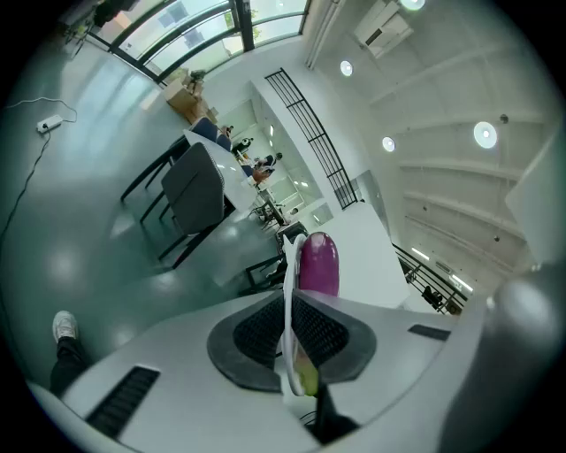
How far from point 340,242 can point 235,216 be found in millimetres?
3079

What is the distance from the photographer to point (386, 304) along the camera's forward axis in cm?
193.7

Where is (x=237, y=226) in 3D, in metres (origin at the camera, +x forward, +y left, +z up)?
(2.596, 0.951, -0.011)

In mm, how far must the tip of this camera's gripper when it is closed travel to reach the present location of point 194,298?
1220

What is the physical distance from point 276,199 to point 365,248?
16.382ft

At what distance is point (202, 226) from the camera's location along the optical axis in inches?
26.70

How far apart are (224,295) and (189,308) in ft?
1.494

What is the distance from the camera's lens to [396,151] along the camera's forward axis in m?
4.185

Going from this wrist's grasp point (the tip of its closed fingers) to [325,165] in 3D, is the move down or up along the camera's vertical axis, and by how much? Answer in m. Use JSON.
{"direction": "up", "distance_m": 2.485}

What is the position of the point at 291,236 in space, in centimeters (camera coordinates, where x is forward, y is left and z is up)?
(446.1, -21.5, -34.6)

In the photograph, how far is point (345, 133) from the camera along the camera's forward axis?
4465mm

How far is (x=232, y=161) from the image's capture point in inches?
54.95

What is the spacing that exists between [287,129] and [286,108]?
85.4cm

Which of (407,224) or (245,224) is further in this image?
(407,224)

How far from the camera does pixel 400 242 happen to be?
21.058 feet

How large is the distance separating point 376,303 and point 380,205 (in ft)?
17.926

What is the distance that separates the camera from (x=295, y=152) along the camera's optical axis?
4.892 metres

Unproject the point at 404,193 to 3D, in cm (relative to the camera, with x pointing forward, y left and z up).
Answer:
(510.6, -575.7, 159.6)

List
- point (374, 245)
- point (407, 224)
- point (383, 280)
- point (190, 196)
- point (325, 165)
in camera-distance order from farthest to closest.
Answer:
point (407, 224)
point (325, 165)
point (374, 245)
point (383, 280)
point (190, 196)

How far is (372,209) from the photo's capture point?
4.402m

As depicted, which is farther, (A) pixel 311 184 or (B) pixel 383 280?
(A) pixel 311 184

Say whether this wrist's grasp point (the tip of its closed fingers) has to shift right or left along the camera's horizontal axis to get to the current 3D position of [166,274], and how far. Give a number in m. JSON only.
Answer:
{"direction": "left", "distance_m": 0.912}

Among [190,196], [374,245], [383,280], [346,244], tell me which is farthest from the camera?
[346,244]

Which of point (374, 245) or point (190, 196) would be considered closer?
point (190, 196)

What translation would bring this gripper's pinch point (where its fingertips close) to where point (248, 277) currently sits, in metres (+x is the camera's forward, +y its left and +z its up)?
(1.751, 0.549, -0.696)

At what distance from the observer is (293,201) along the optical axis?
6776mm

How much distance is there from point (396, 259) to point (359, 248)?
3.383 ft
